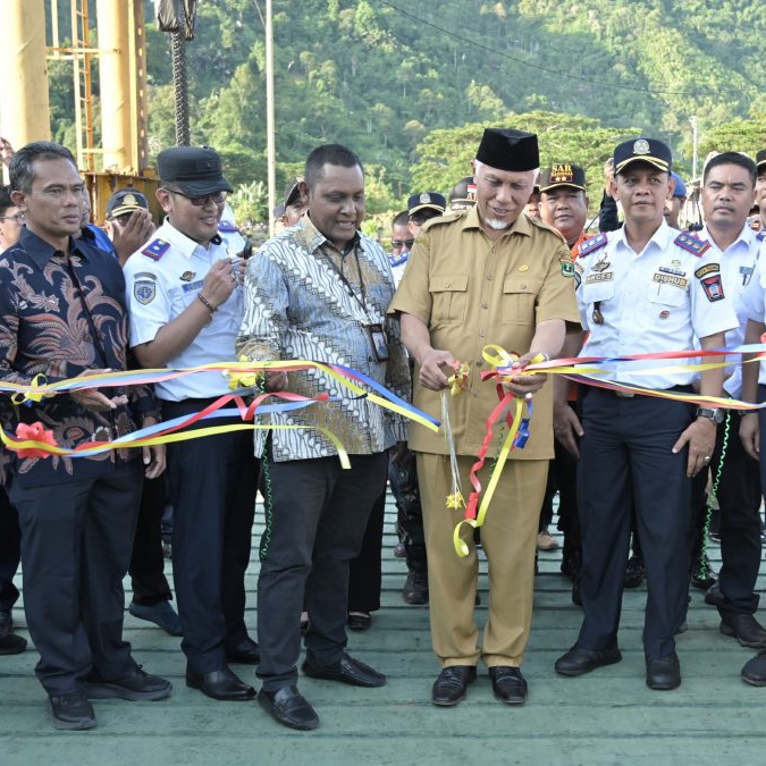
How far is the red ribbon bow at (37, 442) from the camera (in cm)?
324.8
